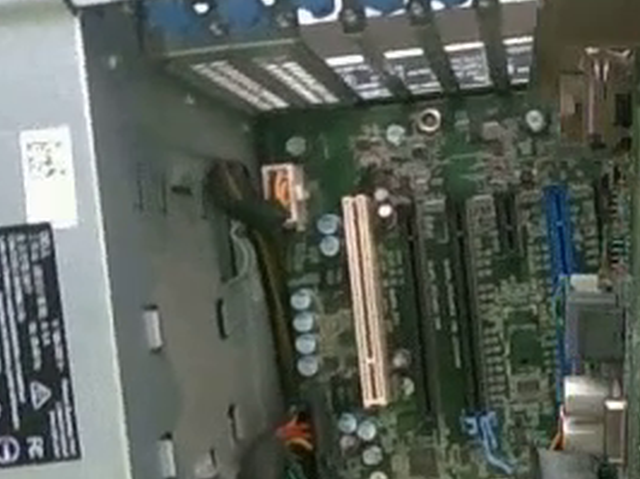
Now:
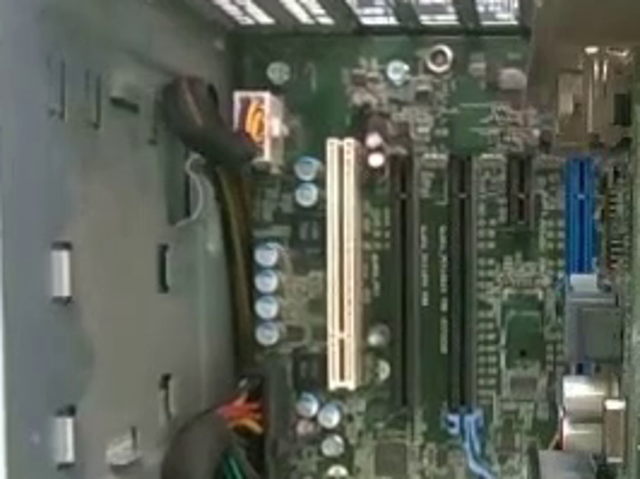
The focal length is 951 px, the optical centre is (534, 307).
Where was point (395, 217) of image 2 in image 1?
[406, 257]
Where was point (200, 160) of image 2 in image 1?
[242, 226]
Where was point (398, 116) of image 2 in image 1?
[399, 172]
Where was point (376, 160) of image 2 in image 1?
[385, 210]
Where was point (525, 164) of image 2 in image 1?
[510, 201]
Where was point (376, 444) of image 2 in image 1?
[409, 450]
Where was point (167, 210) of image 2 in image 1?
[219, 271]
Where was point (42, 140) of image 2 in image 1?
[130, 228]
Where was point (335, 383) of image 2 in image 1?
[369, 402]
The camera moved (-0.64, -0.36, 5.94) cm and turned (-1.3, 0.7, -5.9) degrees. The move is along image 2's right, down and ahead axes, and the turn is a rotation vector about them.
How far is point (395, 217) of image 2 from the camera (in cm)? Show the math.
Same point in image 1: (406, 257)
Lens distortion: small
Without the rotation = (406, 257) rotated by (1.3, -0.7, 5.9) degrees = (401, 222)
Disparity in x = 401 - 395 = 6 px, too small to triangulate
Estimated depth: about 33.1 cm
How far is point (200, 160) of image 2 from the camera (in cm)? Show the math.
Same point in image 1: (242, 226)
Lens distortion: small
Without the rotation = (242, 226) rotated by (1.3, -0.7, 5.9) degrees = (240, 174)
Disparity in x = 240 - 200 = 40 px
Pixels from centre = 240 - 534 = -294 px
Depth = (focal length * move right - pixels from centre * move ahead) / disparity = (951 * (-0.64) - (-294) * 5.94) / 40 = (-608.64 - (-1746.36)) / 40 = 1137.72 / 40 = 28.4 cm
